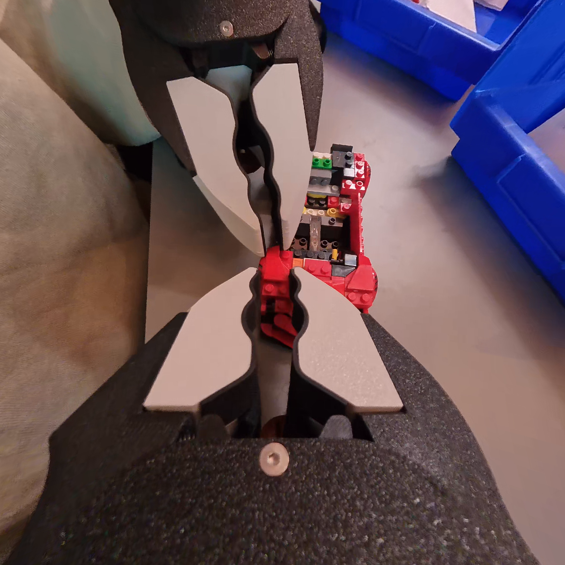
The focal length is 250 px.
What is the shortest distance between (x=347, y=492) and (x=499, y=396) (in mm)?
173

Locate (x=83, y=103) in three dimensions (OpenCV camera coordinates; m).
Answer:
(-0.158, -0.142, 0.198)

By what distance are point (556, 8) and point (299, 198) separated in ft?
0.64

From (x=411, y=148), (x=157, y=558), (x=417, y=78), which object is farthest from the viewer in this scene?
(x=417, y=78)

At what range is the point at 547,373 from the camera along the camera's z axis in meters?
0.17

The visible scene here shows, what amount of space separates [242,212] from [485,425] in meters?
0.19

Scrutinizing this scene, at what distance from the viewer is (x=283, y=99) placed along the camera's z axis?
0.418ft

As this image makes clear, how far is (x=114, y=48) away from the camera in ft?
0.56

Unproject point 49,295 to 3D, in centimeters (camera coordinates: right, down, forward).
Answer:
(-13.6, 0.8, 14.2)

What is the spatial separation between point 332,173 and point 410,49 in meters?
0.18

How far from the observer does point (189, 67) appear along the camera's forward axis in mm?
122

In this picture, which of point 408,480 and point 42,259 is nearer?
point 408,480

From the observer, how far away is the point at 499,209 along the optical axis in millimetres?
207

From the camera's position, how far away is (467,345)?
0.17 meters

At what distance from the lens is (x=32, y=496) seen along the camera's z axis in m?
0.12

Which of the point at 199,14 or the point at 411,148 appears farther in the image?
the point at 411,148

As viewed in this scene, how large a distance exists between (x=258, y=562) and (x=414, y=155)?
0.28m

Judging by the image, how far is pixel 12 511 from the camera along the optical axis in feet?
0.38

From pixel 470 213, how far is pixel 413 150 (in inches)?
3.09

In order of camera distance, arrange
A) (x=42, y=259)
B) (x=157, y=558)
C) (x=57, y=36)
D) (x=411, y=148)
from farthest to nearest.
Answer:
(x=411, y=148)
(x=57, y=36)
(x=42, y=259)
(x=157, y=558)

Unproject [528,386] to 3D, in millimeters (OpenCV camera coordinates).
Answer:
(160, 68, 163)

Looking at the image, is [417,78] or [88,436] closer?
[88,436]

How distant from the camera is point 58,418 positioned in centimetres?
13.2
